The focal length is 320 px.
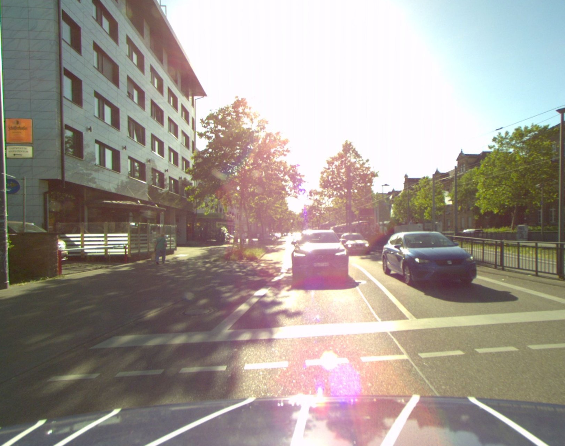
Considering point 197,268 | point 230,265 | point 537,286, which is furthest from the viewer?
point 230,265

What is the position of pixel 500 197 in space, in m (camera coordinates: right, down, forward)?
(29.32, -3.39, 40.55)

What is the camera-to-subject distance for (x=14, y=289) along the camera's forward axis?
33.2 feet

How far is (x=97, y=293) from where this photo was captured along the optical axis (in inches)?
370

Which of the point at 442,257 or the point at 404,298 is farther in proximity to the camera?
the point at 442,257

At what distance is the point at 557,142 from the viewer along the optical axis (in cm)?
3667

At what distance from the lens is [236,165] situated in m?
20.8

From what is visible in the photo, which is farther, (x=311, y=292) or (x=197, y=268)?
(x=197, y=268)

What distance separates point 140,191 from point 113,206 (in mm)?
4296

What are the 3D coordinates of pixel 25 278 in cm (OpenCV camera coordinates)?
(-833, 186, 1110)

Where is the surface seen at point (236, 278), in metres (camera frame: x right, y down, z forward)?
(-1.67, 2.12, 12.13)

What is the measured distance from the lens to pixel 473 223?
66.1 m

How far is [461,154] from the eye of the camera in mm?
70762

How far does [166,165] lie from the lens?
32317mm

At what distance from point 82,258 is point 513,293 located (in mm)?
18625

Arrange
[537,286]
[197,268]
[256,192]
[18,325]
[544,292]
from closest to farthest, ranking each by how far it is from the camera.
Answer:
[18,325] → [544,292] → [537,286] → [197,268] → [256,192]

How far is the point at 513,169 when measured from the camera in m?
37.5

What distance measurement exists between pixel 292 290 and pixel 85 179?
16.3 metres

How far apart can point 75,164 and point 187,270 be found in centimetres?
1005

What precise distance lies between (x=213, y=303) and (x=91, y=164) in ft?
54.4

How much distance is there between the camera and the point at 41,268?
37.5 ft

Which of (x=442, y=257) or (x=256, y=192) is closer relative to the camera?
(x=442, y=257)

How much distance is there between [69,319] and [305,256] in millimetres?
6055
